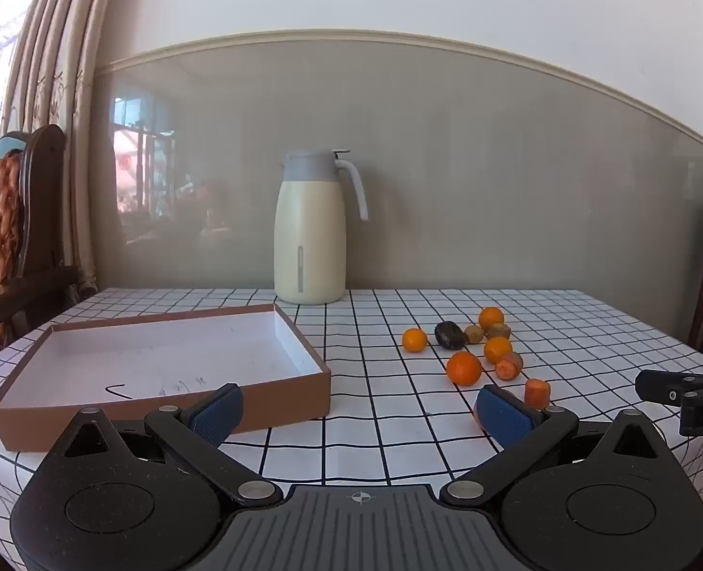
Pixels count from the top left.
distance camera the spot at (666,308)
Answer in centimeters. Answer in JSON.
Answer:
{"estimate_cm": 83.6}
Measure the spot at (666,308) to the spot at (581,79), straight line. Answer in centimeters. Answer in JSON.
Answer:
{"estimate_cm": 77.5}
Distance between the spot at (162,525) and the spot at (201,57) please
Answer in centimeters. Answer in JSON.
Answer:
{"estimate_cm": 86.6}
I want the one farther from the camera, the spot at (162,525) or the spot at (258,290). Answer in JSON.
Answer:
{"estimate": "spot at (258,290)"}
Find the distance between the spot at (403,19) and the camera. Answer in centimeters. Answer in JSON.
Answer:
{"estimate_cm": 64.5}
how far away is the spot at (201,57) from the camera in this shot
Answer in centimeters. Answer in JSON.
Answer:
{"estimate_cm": 63.3}
